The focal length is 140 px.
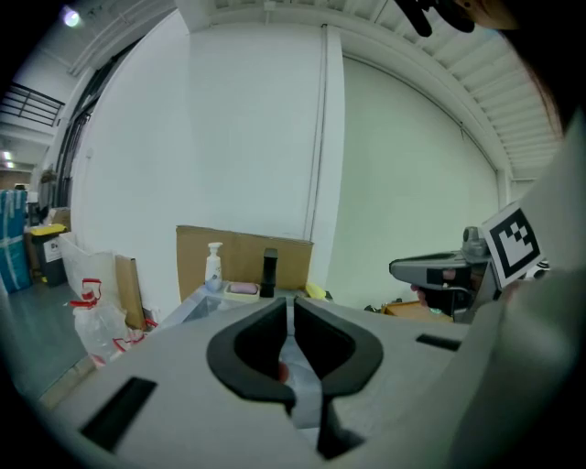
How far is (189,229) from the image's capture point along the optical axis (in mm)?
517

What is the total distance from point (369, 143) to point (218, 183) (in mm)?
924

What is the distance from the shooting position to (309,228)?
57.2 cm

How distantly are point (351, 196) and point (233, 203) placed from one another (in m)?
0.644

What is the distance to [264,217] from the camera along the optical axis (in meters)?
0.559

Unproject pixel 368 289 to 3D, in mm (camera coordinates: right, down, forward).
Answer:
(524, 395, 842)

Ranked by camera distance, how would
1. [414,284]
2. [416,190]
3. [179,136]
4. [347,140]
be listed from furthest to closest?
[416,190], [347,140], [179,136], [414,284]

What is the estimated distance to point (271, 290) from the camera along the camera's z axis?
18.04 inches

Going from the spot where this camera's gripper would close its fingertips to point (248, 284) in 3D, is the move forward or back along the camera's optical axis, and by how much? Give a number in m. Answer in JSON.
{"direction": "forward", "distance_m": 0.354}

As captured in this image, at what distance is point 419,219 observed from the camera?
838 millimetres

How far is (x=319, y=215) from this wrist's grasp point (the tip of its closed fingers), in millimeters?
474

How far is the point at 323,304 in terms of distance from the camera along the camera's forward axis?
9.2 cm

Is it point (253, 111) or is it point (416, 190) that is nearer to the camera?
point (253, 111)

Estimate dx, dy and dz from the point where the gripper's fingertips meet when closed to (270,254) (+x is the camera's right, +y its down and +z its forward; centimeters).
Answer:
(-7.5, 1.2, 30.4)

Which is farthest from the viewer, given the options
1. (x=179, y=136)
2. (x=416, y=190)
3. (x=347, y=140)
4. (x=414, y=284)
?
(x=416, y=190)

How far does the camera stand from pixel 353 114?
71.4 centimetres

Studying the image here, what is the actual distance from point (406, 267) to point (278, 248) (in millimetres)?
447

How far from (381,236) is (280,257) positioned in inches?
27.11

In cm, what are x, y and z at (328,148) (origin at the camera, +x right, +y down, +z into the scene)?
(15.4, -36.3, 53.2)

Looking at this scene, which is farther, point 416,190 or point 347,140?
point 416,190

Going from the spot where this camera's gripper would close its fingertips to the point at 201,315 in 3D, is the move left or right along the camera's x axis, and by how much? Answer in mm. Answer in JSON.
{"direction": "left", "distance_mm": 298}

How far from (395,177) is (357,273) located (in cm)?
70.4

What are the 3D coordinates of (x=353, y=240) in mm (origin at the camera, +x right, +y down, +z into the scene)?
(372, 47, 795)

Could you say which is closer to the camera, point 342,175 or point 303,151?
point 303,151

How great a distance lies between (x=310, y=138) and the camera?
1.785 ft

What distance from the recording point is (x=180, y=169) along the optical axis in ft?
1.654

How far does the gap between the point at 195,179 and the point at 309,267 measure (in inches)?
24.62
